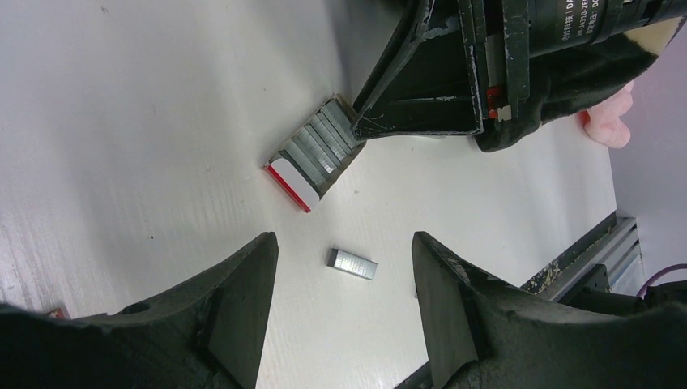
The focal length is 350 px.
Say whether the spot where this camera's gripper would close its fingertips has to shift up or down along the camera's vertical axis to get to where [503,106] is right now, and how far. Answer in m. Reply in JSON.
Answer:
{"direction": "up", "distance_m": 0.065}

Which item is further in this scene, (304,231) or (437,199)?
(437,199)

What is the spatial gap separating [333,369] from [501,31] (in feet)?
0.72

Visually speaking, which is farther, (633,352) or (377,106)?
(377,106)

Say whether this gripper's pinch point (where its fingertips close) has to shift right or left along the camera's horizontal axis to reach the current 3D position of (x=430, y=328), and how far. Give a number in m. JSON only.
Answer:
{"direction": "right", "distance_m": 0.029}

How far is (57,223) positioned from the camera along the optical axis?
0.15 metres

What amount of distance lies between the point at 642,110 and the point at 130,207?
77.0cm

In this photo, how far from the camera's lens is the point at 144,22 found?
0.17 meters

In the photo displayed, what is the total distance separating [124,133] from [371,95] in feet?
0.43

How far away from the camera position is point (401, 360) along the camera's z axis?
0.879ft

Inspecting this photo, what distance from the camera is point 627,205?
651 mm

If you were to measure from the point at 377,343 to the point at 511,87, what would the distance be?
191mm

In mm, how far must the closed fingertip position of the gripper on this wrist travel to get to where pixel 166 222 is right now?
94

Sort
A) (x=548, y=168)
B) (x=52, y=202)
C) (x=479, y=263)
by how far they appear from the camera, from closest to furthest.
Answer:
(x=52, y=202) → (x=479, y=263) → (x=548, y=168)

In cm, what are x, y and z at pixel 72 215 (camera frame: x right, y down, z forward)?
(-12.2, 0.9, 15.3)

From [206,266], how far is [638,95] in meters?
0.74

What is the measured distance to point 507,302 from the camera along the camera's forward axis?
0.08 metres

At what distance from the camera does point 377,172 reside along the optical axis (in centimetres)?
26.3

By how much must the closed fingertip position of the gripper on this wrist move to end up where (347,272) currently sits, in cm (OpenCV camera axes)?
(0.1, 3.4, 9.2)

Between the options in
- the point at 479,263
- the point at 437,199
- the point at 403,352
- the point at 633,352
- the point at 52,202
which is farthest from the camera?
the point at 479,263

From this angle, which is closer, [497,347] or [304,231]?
[497,347]

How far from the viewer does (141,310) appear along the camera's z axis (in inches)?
2.81

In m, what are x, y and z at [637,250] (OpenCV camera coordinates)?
(0.536, 0.103, 0.644)

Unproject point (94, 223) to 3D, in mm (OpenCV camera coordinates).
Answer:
(-116, 13, 157)

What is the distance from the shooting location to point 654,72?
1.897ft

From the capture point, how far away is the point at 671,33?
0.25 metres

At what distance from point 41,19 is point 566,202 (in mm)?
536
